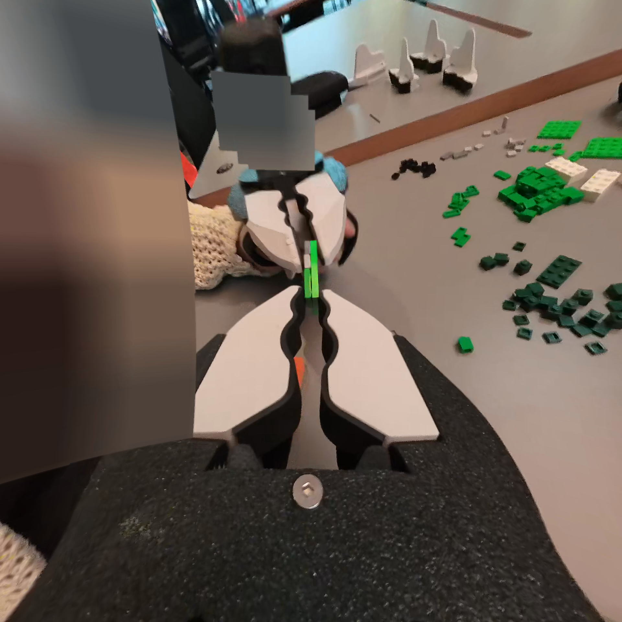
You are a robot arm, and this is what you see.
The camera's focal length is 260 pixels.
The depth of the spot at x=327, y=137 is 42 cm.
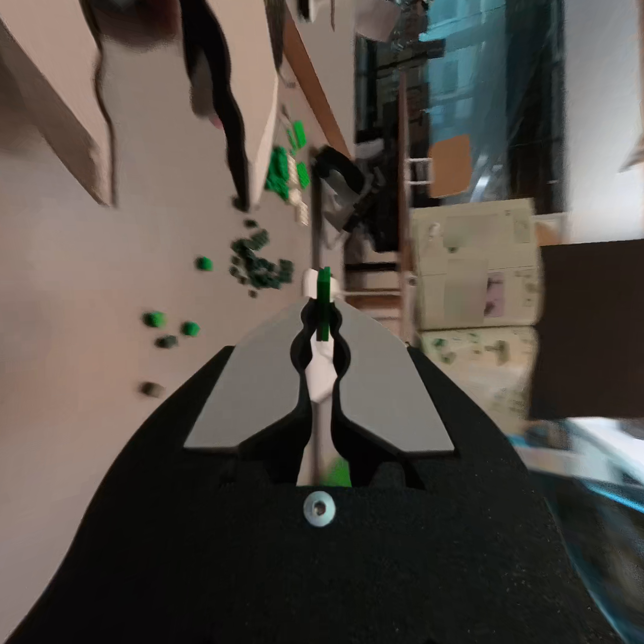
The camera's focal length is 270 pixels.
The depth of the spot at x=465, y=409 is 7 cm.
